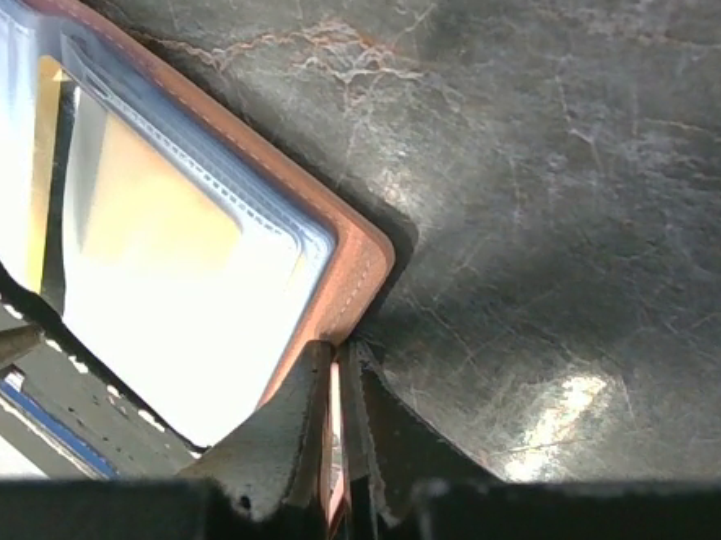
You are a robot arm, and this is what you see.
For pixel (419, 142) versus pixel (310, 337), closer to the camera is pixel (419, 142).
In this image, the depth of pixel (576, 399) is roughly 12.4 cm.
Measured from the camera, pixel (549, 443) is 13.4 cm away.
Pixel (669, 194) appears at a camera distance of 9.6 cm.
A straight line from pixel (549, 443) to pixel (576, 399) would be 1.4 cm long.
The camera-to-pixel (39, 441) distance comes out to 29.8 cm.
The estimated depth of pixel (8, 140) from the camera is 16.2 cm.
